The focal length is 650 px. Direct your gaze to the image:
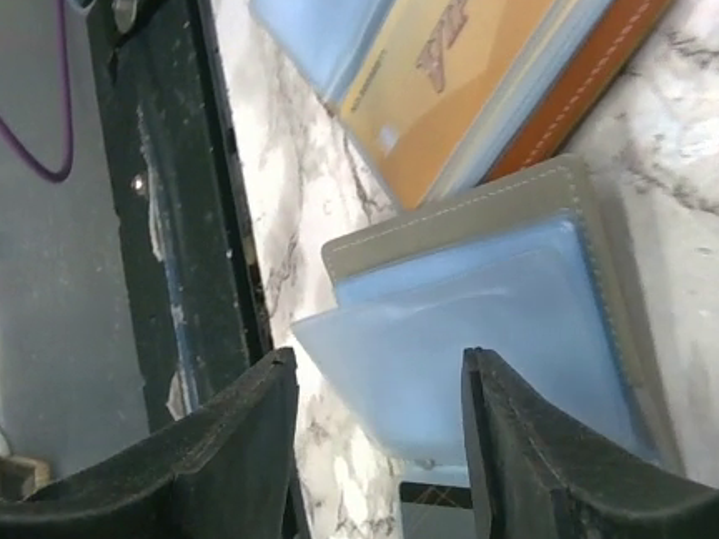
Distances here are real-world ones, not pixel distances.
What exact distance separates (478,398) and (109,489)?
2.93 inches

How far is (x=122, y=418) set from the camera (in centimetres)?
43.7

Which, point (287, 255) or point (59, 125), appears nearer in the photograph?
point (287, 255)

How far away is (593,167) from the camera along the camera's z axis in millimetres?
170

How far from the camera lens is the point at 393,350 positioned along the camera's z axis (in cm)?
19.1

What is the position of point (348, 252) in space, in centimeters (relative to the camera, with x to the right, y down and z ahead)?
(-0.3, -0.6, 21.6)

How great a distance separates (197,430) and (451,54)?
0.445 feet

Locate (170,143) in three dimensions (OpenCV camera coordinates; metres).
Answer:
(-0.102, -0.068, 0.365)

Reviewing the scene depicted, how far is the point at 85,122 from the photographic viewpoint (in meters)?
0.462

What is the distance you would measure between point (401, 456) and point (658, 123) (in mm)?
131

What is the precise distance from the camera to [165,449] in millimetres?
91

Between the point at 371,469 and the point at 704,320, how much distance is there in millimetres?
141

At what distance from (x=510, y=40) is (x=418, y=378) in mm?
98

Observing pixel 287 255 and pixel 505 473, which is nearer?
pixel 505 473

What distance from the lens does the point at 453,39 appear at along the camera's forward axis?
0.189 metres

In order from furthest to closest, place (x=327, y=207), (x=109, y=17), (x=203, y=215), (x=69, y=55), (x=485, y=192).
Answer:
(x=69, y=55), (x=109, y=17), (x=203, y=215), (x=327, y=207), (x=485, y=192)

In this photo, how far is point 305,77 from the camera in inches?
9.73

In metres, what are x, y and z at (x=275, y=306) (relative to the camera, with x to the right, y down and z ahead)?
(-0.037, 0.017, 0.294)

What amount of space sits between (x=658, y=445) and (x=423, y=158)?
10.5cm

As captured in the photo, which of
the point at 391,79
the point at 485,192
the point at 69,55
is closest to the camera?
the point at 485,192

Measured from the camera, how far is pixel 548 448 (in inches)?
3.36

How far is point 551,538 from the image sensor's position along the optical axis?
6.5 centimetres

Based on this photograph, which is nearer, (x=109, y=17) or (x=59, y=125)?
(x=109, y=17)
